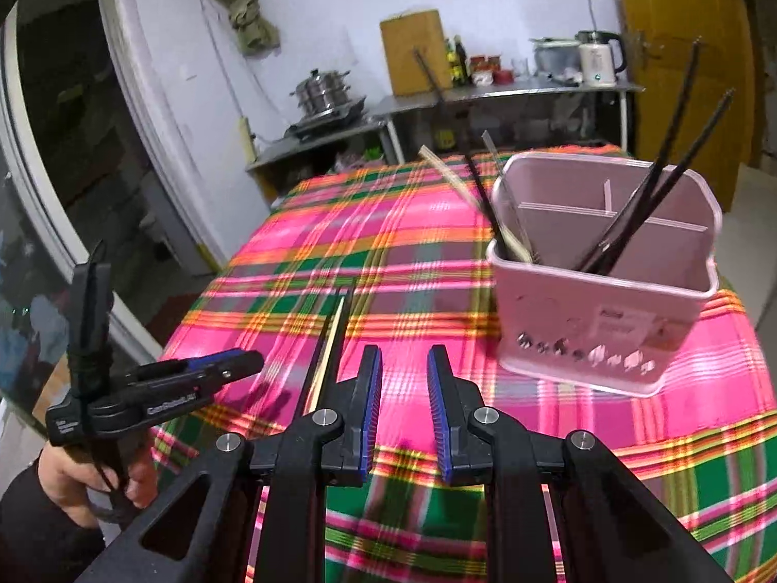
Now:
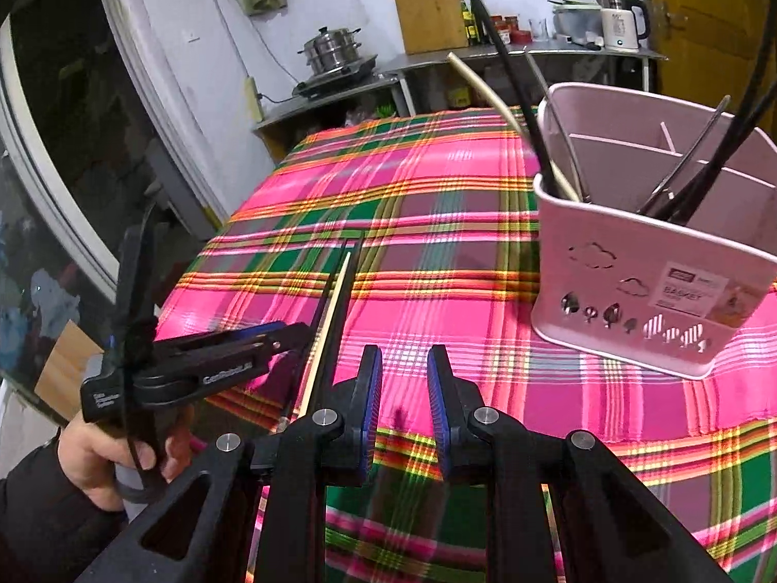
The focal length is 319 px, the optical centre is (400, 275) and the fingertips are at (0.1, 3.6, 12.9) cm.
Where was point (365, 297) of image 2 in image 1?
[357, 337]
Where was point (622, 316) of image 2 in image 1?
[569, 348]
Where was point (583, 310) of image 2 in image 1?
[536, 345]
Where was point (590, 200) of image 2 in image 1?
[537, 257]
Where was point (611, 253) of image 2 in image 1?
[552, 300]
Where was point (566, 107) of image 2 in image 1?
[520, 178]
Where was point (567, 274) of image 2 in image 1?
[519, 318]
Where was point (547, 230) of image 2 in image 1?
[499, 286]
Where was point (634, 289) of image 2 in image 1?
[575, 327]
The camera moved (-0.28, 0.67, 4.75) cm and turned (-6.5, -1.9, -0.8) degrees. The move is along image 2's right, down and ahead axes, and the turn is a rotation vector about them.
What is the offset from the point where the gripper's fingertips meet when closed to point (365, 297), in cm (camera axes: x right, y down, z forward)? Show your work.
In image 1: (357, 337)
Lens distortion: small
Without the rotation = (357, 337) rotated by (6.5, 1.9, 0.8) degrees = (368, 299)
Disparity in x = 368 - 365 = 3 px, too small to triangulate
Estimated depth ~ 26.9 cm
Right of the camera = (x - centre x) * depth / focal length = (365 - 400) * 26.9 / 319 = -3.0 cm
Down from the camera = (y - centre y) * depth / focal length = (297 - 275) * 26.9 / 319 = 1.9 cm
Offset = (right, down, depth) - fingertips = (-3.0, 1.9, 26.9) - (0.1, 3.6, 12.9) = (-3.1, -1.7, 14.0) cm
Is that point where the fingertips would close? no
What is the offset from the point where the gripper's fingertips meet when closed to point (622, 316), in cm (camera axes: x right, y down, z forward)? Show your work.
In image 1: (569, 348)
Lens distortion: too large to triangulate
Estimated depth ~ 14.7 cm
Right of the camera ~ 12.5 cm
Down from the camera ~ 2.3 cm
Offset = (right, down, depth) - fingertips = (12.5, 2.3, 14.7) - (0.1, 3.6, 12.9) = (12.4, -1.3, 1.8) cm
Is that point where the fingertips would close? no
